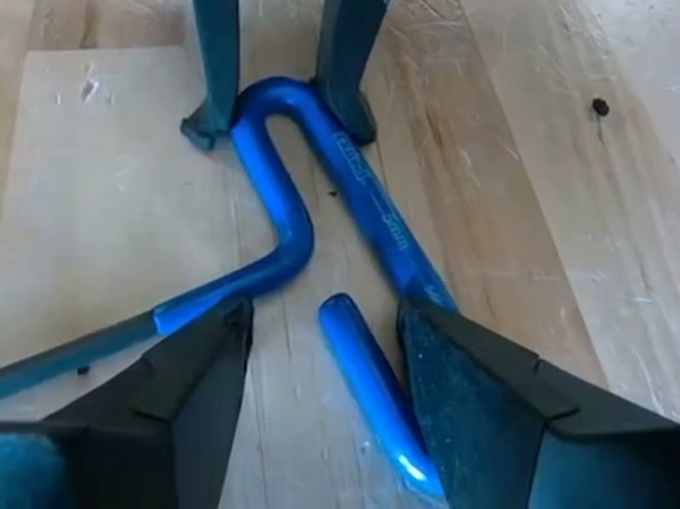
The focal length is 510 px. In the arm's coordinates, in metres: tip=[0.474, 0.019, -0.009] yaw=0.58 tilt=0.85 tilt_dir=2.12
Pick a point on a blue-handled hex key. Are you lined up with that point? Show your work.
Blue-handled hex key: pixel (268, 177)
Going straight down, the gripper lands at: (331, 318)
Error right in the image ≈ -0.014 m
Error up in the image ≈ 0.034 m
Image right, in the arm's axes = (cos(yaw), sin(yaw)) = (cos(0.58), sin(0.58)) = (0.836, 0.548)
Image up, in the arm's axes = (-sin(yaw), cos(yaw)) = (-0.548, 0.836)
Move = error right × image right + error up × image up = -0.014 × (0.836, 0.548) + 0.034 × (-0.548, 0.836) = (-0.030, 0.021) m
New position = tip + move = (0.474, 0.019) + (-0.030, 0.021) = (0.444, 0.040) m
Distance to move = √((-0.030)² + 0.021²) = 0.037 m
Lined up (within 0.02 m)? 0.037 ≥ 0.02, so no
